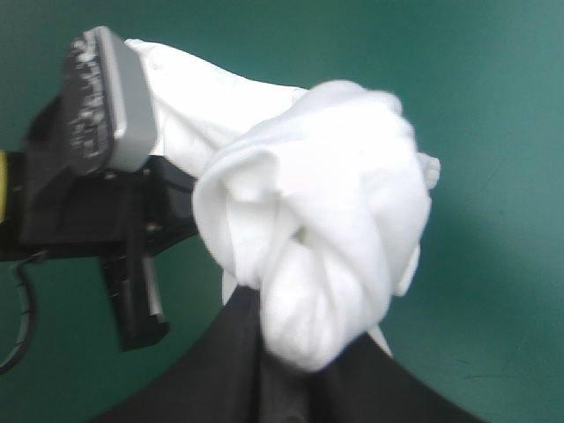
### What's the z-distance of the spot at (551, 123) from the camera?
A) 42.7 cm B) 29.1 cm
B

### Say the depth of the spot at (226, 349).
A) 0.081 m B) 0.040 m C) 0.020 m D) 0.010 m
A

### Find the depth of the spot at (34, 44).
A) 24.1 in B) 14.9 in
A

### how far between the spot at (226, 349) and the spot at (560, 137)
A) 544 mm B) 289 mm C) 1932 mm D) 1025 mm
B

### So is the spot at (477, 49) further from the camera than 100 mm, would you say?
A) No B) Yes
B

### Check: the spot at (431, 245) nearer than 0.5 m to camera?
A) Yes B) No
A

